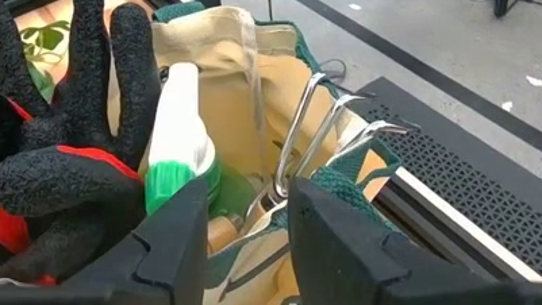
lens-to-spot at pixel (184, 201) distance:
3.4 inches.
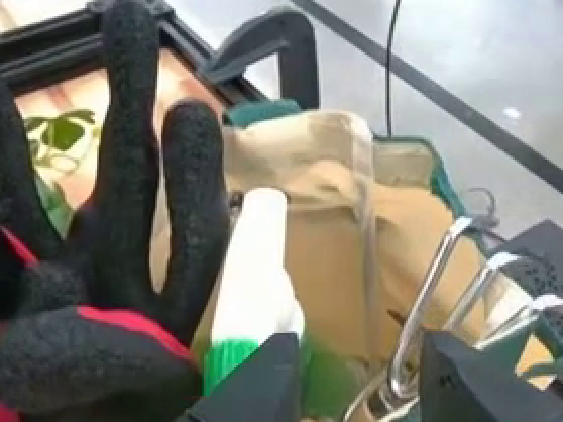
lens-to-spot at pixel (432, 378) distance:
3.8 inches.
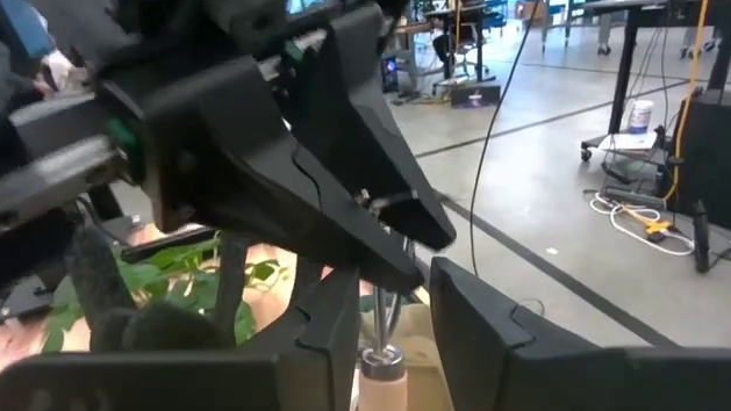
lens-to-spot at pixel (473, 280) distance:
3.5 inches.
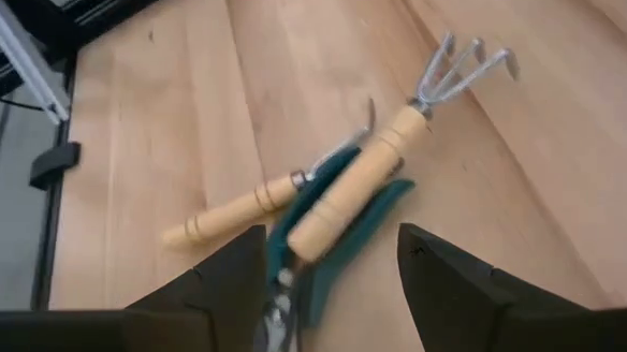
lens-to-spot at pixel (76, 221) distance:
11.2 inches.
